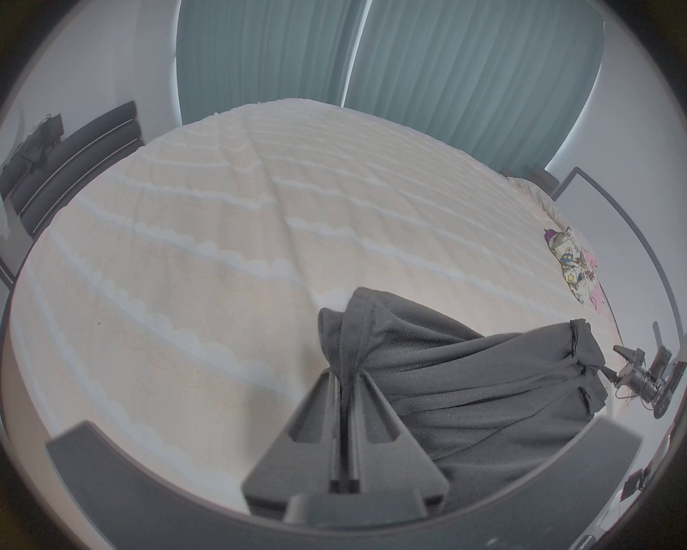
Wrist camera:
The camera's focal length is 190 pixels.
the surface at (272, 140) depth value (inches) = 12.9
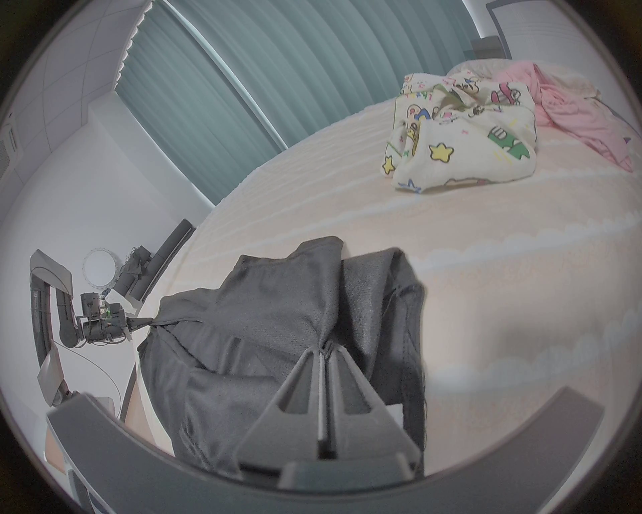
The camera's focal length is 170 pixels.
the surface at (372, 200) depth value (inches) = 7.4
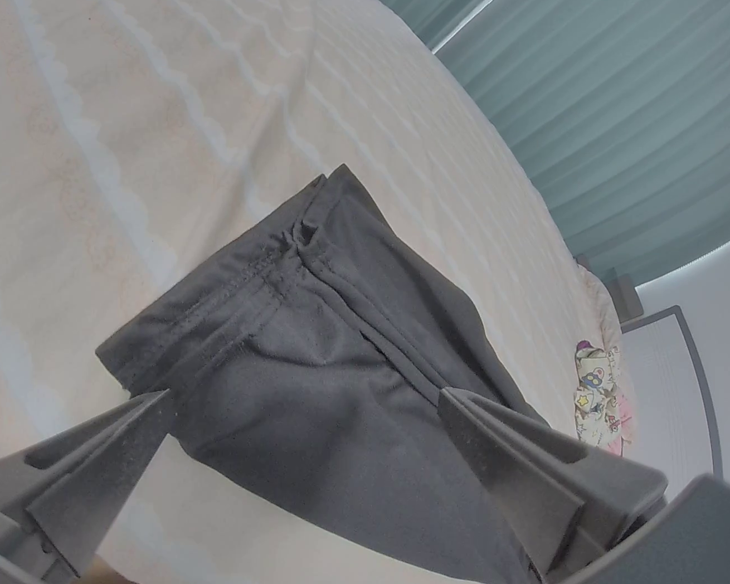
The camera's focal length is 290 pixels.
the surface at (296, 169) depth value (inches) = 7.7
